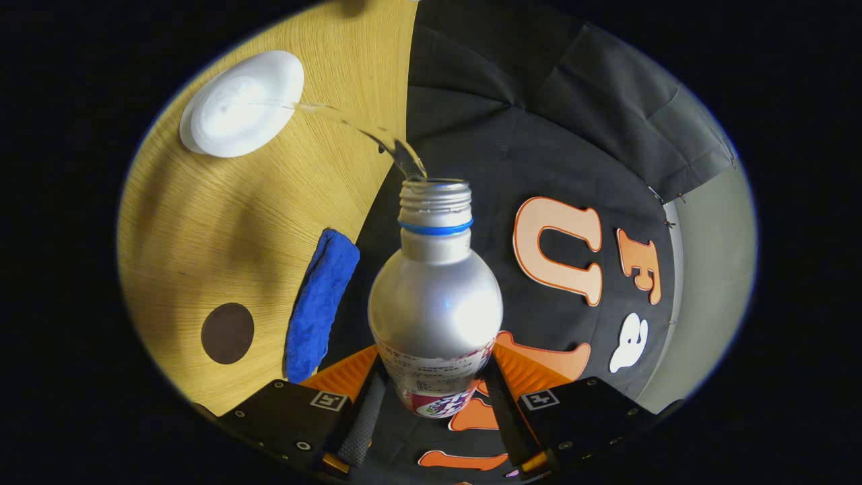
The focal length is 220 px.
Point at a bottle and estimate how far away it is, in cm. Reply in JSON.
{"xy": [435, 300], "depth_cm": 7.4}
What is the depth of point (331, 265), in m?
0.336
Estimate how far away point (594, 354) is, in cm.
37.8
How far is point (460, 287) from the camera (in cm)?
7.7
